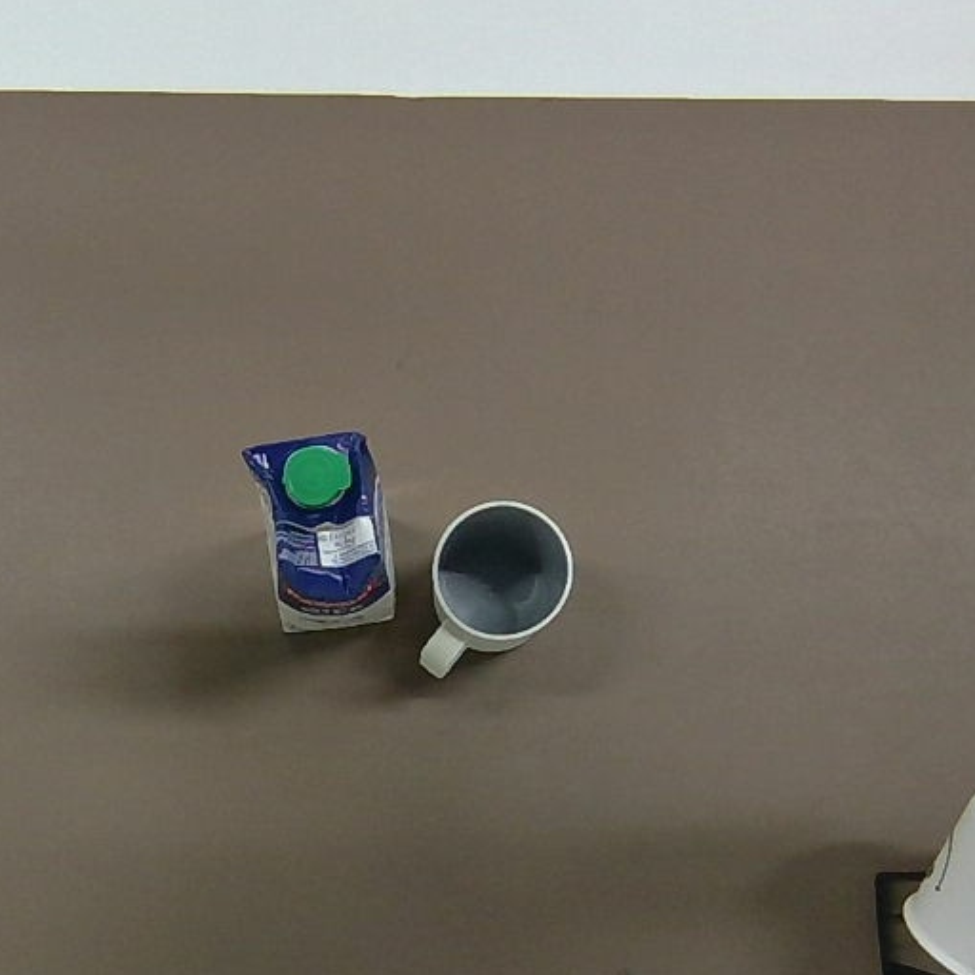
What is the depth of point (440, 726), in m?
0.85
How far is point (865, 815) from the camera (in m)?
0.84
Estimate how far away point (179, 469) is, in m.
0.88
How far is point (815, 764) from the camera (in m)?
0.85
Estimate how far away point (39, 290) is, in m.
0.88
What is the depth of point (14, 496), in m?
0.87
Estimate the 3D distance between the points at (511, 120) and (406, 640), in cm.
36.6
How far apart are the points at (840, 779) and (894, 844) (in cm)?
5.3
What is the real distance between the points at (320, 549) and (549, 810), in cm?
26.8
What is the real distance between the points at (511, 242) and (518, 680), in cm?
29.7
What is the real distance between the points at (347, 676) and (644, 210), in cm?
37.7
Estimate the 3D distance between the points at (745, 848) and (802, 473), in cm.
25.2
